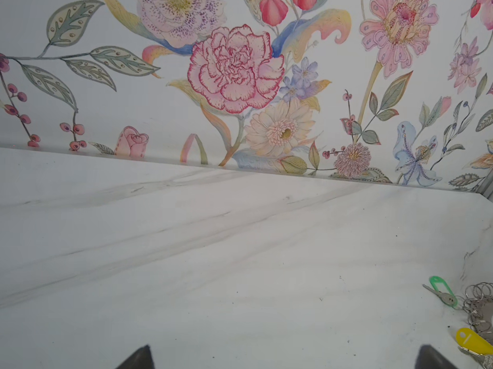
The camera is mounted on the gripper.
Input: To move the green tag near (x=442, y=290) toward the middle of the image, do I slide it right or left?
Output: left
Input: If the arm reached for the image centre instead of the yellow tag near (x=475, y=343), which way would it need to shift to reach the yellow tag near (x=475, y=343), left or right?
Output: right
